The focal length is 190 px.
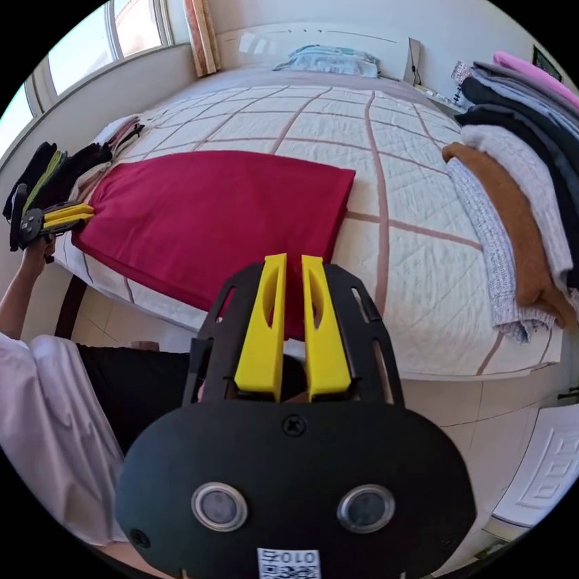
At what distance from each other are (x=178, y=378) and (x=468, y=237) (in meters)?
0.459

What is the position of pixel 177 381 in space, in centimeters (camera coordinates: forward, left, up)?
(23.1, 16.2, -13.2)

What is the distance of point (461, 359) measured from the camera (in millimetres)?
168

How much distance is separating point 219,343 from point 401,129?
0.583 meters

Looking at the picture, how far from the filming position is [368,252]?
195 mm

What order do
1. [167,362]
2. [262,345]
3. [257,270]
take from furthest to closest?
1. [167,362]
2. [257,270]
3. [262,345]

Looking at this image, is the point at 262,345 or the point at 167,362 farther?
the point at 167,362

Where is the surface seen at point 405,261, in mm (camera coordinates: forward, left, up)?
(186, -128, 31)

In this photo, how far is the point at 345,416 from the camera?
1.84 inches

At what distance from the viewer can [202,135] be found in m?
0.342

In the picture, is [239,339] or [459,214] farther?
[459,214]

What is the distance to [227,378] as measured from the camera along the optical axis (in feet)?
0.210

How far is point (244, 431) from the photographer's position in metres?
0.045

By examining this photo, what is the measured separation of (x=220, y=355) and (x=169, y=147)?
539mm

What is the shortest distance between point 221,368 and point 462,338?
24.4 centimetres

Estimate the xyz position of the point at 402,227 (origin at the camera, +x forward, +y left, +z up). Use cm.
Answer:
(20.2, -13.9, 7.6)

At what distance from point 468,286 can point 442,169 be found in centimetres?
27.4

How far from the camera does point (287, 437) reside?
0.142 feet

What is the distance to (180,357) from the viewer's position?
260 mm

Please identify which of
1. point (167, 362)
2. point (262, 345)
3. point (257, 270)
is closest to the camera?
point (262, 345)

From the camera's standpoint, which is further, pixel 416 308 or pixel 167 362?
pixel 167 362

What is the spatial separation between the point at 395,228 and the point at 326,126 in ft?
1.030

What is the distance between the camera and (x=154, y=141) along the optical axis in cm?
38.2
